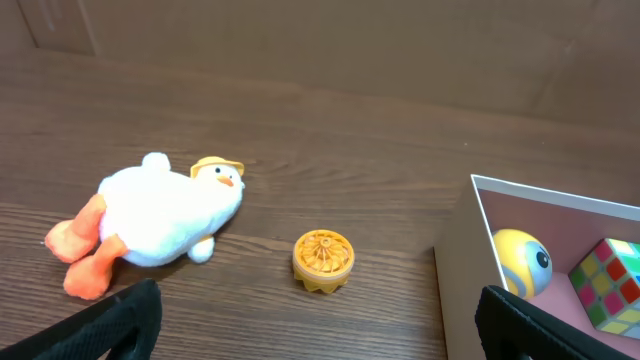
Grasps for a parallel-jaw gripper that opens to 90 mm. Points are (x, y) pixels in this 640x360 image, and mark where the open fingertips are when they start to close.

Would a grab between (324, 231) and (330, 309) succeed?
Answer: Yes

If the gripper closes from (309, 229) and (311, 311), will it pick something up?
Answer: Yes

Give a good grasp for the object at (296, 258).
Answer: [[281, 257], [362, 274]]

